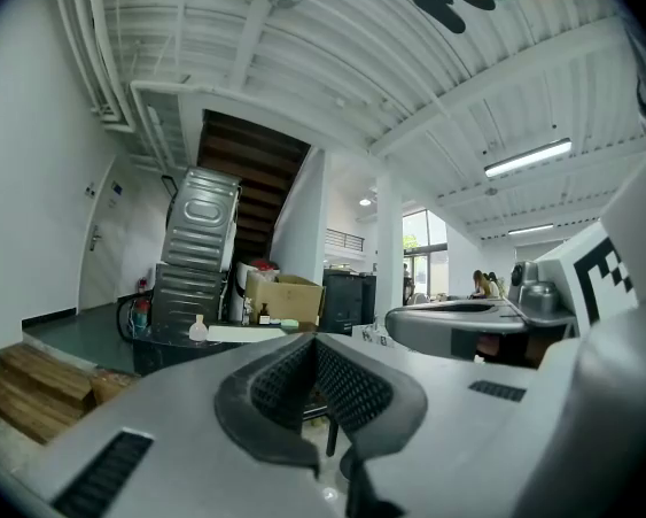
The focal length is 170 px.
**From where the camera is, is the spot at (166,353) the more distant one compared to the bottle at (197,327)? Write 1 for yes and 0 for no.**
0

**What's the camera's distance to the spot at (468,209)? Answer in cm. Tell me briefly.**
Relative to the camera, the spot at (468,209) sits at a depth of 306.4 cm.

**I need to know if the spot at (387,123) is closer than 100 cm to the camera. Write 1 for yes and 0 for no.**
0

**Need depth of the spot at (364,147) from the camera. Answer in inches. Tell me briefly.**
The spot at (364,147) appears at a camera distance of 71.6 in.

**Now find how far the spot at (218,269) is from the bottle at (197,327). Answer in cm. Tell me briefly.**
A string stretched from the bottle at (197,327) to the spot at (218,269) would measure 71.1 cm.

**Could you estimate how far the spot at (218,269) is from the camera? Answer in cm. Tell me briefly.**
The z-distance from the camera to the spot at (218,269) is 122.4 cm.

